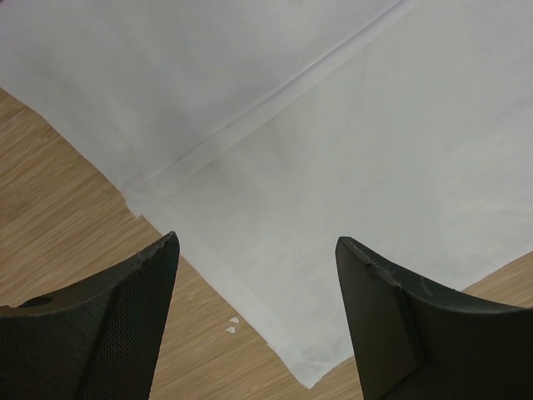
[INFO] the white cloth at <402, 154> depth along approach from the fingertips: 3.0 in
[INFO] the white cloth at <402, 154> left/right from fingers: right by 3.6 in
